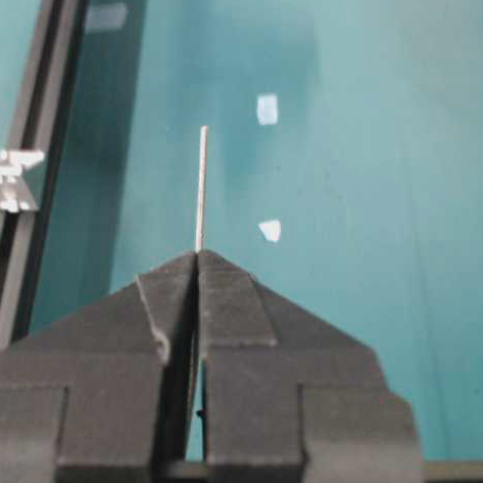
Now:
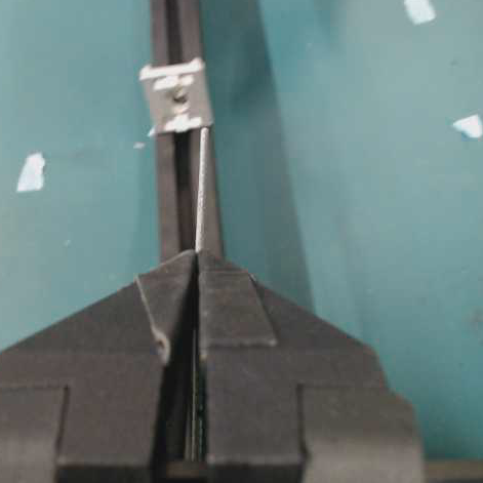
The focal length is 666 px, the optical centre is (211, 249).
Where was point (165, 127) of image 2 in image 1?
[0, 206]
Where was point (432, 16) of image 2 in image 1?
[275, 121]
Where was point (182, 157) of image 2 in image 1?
[9, 233]
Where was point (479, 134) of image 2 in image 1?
[275, 239]
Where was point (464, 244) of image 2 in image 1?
hidden
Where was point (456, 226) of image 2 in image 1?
hidden
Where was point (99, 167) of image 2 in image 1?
out of view
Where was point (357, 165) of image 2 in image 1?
[172, 249]
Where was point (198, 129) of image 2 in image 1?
[26, 212]
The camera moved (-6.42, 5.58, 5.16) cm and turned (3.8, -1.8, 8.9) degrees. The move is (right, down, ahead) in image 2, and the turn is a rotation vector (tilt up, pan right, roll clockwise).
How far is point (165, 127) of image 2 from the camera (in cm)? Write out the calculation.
In image 1: (0, 206)
Lens distortion: small
Corrected for the turn = (0, 206) rotated by (-3.8, 1.8, -8.9) degrees = (22, 281)
Disparity in y = 281 − 127 = 154 px
Pixels from centre = 281 − 249 = 32 px
Depth = (focal length × move down − pixels from centre × move ahead) / disparity = (666 × 5.58 − 32 × 5.16) / 154 = (3716.28 − 165.12) / 154 = 3551.16 / 154 = 23.1 cm
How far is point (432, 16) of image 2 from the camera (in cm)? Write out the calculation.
In image 1: (275, 121)
Lens distortion: small
Corrected for the turn = (275, 121) rotated by (-3.8, 1.8, -8.9) degrees = (278, 156)
Disparity in x = 278 − 432 = -154 px
Pixels from centre = 278 − 211 = 67 px
Depth = (focal length × move right − pixels from centre × move ahead) / disparity = (666 × (-6.42) − 67 × 5.16) / (-154) = (-4275.72 − 345.72) / (-154) = -4621.44 / (-154) = 30.0 cm
